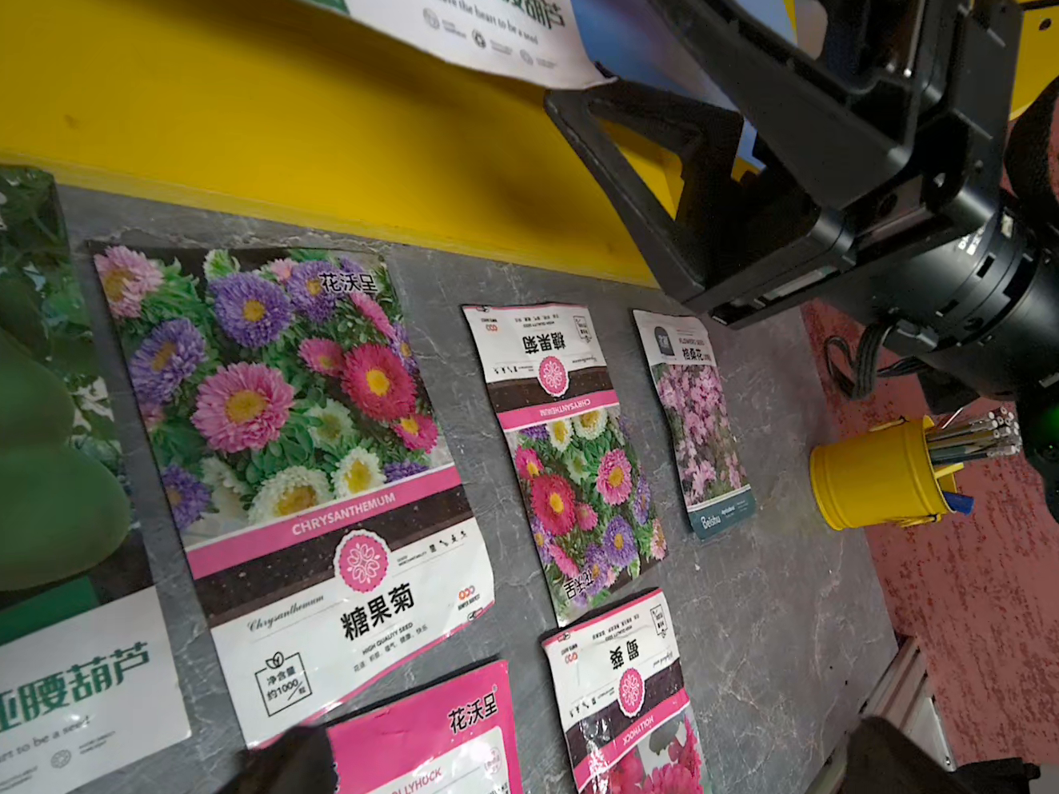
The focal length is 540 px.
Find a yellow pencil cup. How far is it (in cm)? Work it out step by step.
Position in the image: (873, 474)
Opposite edges: (870, 431), (901, 524)
Apparent span = √((901 - 870)² + (524 - 431)²) = 98 px
Real span ≈ 9.6 cm
Distance = focal length × real span / apparent span = 540 × 9.6 / 98 = 52.9 cm
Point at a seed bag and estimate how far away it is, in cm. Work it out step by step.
Position in the image: (676, 341)
Opposite edges: (668, 316), (727, 528)
Apparent span = √((727 - 668)² + (528 - 316)²) = 220 px
Real span ≈ 16.8 cm
Distance = focal length × real span / apparent span = 540 × 16.8 / 220 = 41.2 cm
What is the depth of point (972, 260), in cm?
15.8
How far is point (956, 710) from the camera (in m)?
0.689
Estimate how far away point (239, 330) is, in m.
0.213
